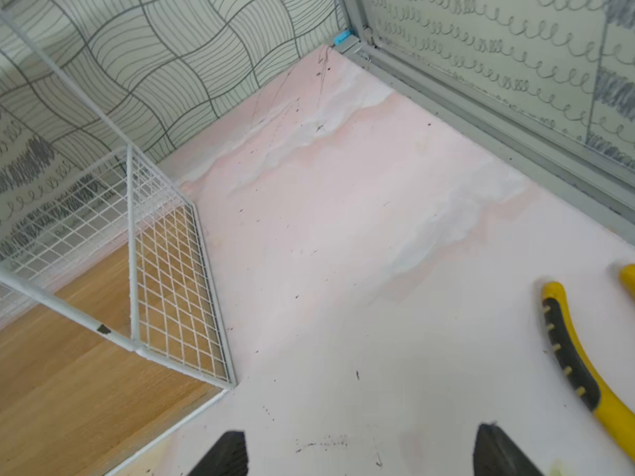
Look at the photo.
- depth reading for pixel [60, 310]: 15.4 centimeters
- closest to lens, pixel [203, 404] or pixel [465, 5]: Pixel [203, 404]
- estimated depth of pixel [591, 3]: 20.5 centimeters
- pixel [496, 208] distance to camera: 22.6 centimeters
